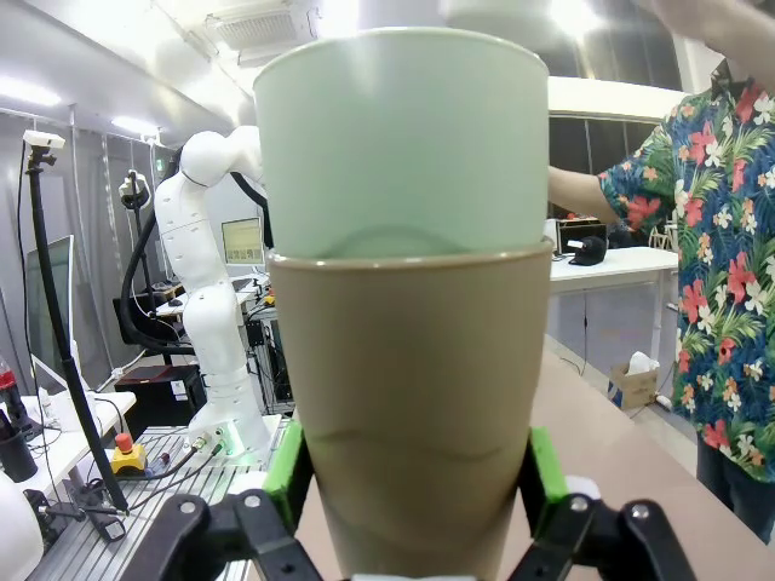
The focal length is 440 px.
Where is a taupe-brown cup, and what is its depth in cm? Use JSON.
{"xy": [413, 354], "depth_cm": 8.9}
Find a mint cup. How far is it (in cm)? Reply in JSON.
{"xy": [405, 136], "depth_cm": 7.8}
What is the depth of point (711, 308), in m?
0.53
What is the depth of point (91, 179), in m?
3.42
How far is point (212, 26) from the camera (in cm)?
229.7
